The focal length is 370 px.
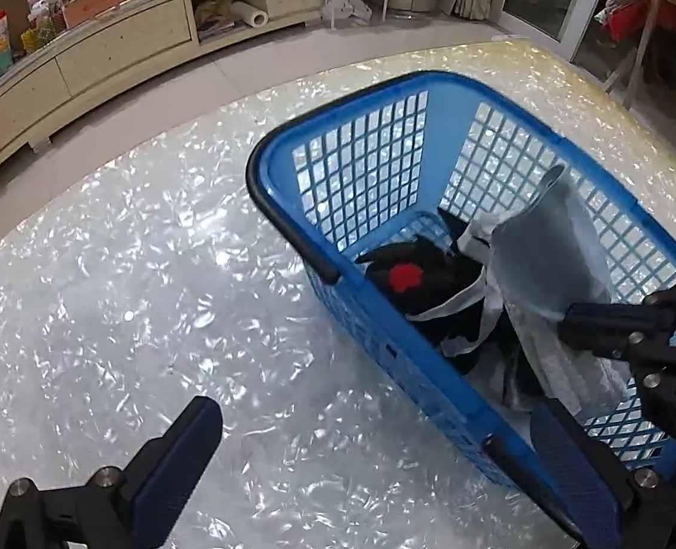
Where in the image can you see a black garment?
[431, 260]

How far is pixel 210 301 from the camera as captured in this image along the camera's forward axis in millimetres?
290

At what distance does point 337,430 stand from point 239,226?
0.652 ft

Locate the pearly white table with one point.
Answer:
(130, 281)

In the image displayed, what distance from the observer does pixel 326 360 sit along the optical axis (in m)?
0.27

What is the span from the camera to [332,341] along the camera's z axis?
0.894ft

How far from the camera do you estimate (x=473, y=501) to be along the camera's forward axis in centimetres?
20.8

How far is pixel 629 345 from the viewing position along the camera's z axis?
12.3 cm

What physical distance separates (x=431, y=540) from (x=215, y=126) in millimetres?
470

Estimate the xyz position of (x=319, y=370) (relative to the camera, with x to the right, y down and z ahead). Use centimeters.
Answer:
(-1.4, 7.0, 26.1)

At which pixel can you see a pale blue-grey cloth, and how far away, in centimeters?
[535,257], 16.4 centimeters

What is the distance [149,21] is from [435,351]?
158.4 cm

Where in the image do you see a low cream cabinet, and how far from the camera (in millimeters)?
(118,43), 1020 millimeters

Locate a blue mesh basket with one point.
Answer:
[386,346]

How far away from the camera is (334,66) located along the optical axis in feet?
4.25

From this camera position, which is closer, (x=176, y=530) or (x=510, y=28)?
(x=176, y=530)

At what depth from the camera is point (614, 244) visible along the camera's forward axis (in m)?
0.18

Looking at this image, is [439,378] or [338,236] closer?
[439,378]

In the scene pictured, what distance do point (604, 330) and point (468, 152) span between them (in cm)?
17.6

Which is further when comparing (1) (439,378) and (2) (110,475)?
(1) (439,378)

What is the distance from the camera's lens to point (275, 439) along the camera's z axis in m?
0.24

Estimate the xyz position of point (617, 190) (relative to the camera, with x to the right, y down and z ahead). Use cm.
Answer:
(17.0, -5.5, 17.1)
